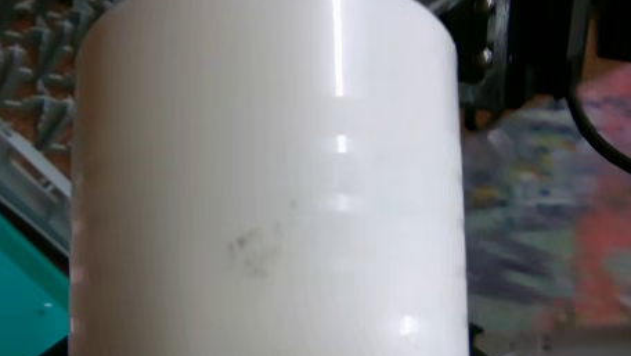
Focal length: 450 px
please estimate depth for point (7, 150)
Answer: Point (7, 150) is at a depth of 287 millimeters.
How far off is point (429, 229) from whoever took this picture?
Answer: The z-distance from the camera to point (429, 229) is 67 millimeters.
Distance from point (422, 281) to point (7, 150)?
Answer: The distance separating point (7, 150) and point (422, 281) is roughly 319 millimeters.
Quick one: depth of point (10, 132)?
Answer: The distance from the camera to point (10, 132) is 279 millimeters.
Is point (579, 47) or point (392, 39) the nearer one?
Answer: Of point (579, 47) and point (392, 39), the camera is closer to point (392, 39).
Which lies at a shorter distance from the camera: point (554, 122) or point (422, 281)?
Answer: Comparing how far point (554, 122) and point (422, 281) are from the camera, the nearer is point (422, 281).
